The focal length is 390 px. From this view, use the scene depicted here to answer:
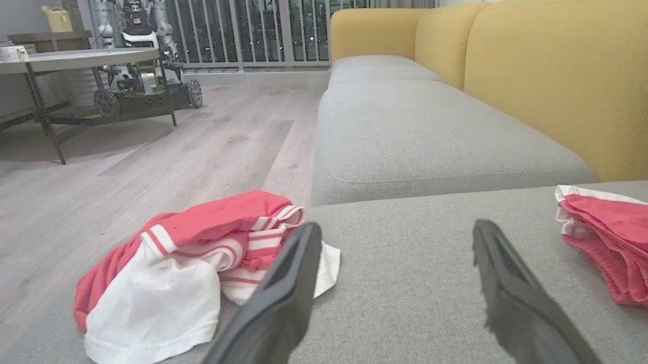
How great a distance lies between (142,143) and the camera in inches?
85.57

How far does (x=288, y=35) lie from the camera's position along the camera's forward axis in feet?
11.902

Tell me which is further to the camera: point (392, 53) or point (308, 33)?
point (308, 33)

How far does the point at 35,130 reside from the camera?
2.554 metres

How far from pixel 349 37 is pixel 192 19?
1.728m

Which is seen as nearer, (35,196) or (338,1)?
(35,196)

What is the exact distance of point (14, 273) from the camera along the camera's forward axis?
1.145 m

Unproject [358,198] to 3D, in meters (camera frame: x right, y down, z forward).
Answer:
(0.060, 0.028, 0.694)

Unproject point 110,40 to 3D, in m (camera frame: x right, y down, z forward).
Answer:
(-1.323, -0.889, 2.599)

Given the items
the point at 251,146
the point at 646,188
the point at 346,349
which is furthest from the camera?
the point at 251,146

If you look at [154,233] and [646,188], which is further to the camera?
[646,188]

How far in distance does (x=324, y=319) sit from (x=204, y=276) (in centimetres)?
10.0

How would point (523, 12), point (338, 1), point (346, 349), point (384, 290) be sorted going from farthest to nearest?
point (338, 1) > point (523, 12) > point (384, 290) > point (346, 349)

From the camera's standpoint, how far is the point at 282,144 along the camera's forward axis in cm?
200.3

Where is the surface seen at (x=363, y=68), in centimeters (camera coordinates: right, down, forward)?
(19.4, -57.7, 193.2)

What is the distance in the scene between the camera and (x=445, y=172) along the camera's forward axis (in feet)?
2.248

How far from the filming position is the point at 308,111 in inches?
103.65

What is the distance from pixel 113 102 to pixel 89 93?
0.420 meters

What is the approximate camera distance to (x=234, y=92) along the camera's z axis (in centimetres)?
337.3

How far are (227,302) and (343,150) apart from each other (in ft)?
1.653

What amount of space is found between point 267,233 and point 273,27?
3610mm

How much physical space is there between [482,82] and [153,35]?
217.1cm

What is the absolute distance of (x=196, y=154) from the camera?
1943 mm
